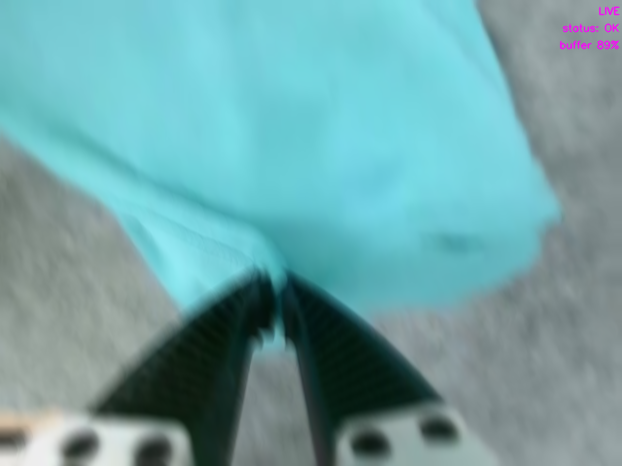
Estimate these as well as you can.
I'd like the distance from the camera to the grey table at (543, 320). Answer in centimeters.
20.2
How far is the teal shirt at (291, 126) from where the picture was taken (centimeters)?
15.2
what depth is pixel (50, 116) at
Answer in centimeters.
15.5
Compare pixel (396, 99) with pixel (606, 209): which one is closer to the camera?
pixel (396, 99)
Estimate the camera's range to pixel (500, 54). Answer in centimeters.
14.9
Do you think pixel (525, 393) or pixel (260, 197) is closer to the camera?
pixel (260, 197)
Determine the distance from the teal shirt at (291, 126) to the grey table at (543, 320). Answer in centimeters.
14.6
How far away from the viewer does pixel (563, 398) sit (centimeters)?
22.4
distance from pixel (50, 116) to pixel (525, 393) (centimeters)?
24.4
